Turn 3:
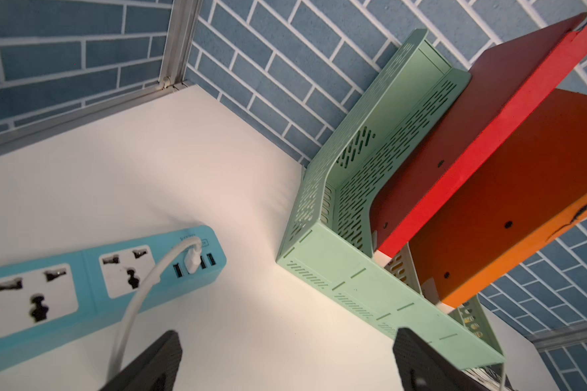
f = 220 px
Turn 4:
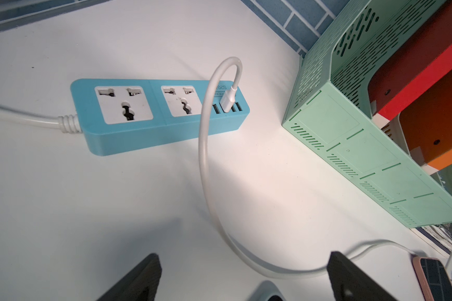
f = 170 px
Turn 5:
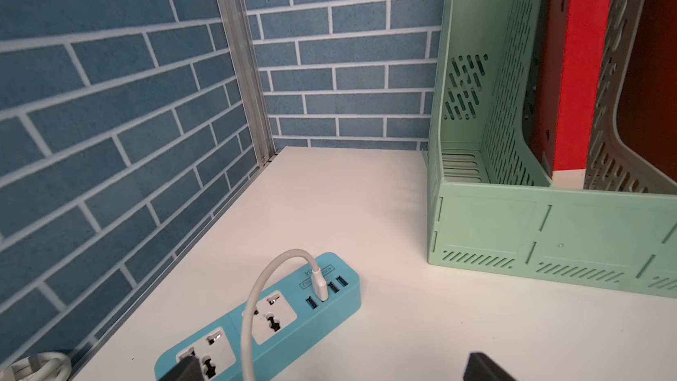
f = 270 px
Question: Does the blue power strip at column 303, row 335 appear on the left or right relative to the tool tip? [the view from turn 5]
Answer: left

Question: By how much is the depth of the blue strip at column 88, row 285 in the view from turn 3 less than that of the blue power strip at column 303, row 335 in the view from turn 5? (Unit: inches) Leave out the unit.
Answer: 2.1

